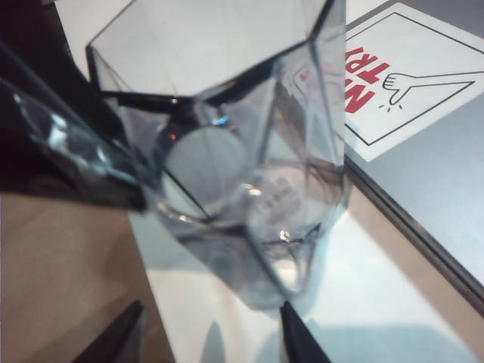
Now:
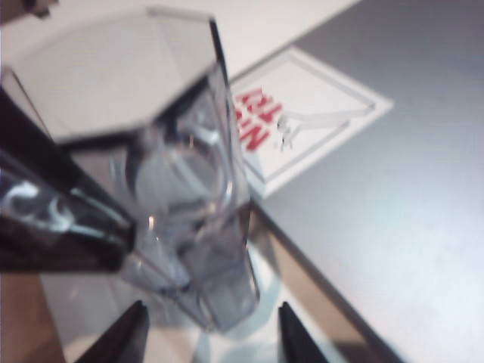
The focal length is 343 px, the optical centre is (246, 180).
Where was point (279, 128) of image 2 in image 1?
[385, 88]
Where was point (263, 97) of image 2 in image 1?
[365, 56]
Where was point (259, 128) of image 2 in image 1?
[361, 88]
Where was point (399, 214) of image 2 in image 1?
out of view
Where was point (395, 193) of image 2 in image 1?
out of view
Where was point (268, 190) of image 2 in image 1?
[372, 153]
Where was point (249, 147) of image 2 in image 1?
[349, 108]
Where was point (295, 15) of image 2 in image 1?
out of view
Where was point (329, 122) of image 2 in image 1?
[447, 82]
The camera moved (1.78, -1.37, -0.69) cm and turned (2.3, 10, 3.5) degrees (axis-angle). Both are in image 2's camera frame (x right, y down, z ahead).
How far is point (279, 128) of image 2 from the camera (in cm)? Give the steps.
Match in image 1: (385, 88)
Lens distortion: small
With the camera's turn undone = (385, 88) rotated by (-2.3, -10, -3.5) degrees = (313, 101)
Shift in x = 313 − 279 = 34 px
Pixels from centre = 313 − 246 = 67 px
Depth = (focal length × move right − pixels from centre × move ahead) / shift = (343 × 1.78 − 67 × (-0.69)) / 34 = (610.54 − (-46.23)) / 34 = 656.77 / 34 = 19.3 cm
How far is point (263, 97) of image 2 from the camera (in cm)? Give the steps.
Match in image 1: (365, 56)
Lens distortion: small
With the camera's turn undone = (365, 56) rotated by (-2.3, -10, -3.5) degrees = (293, 71)
Shift in x = 293 − 263 = 30 px
Pixels from centre = 293 − 246 = 47 px
Depth = (focal length × move right − pixels from centre × move ahead) / shift = (343 × 1.78 − 47 × (-0.69)) / 30 = (610.54 − (-32.43)) / 30 = 642.97 / 30 = 21.4 cm
